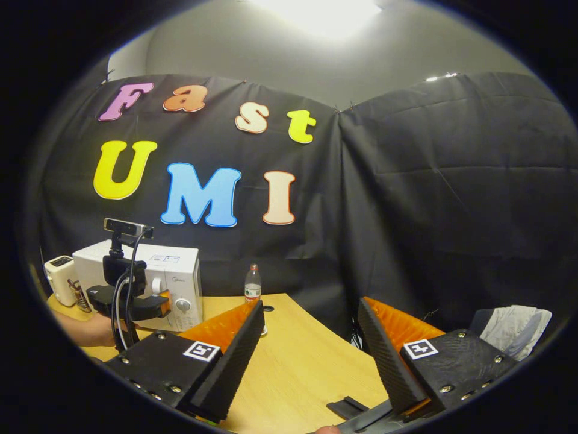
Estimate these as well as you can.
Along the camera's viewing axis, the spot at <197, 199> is 0.76 meters out.
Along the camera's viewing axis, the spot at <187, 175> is 0.75 meters out.
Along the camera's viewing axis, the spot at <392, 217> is 0.74 meters out.
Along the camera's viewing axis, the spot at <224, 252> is 0.79 meters out.
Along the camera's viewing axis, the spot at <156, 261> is 0.43 meters out.
